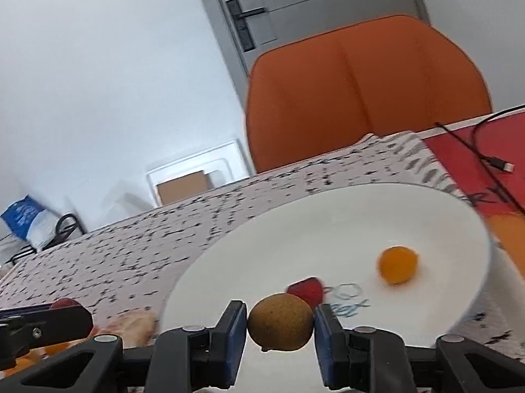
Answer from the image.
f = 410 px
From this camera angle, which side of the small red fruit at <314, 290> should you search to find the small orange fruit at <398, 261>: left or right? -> right
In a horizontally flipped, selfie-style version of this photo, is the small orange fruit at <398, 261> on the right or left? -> left
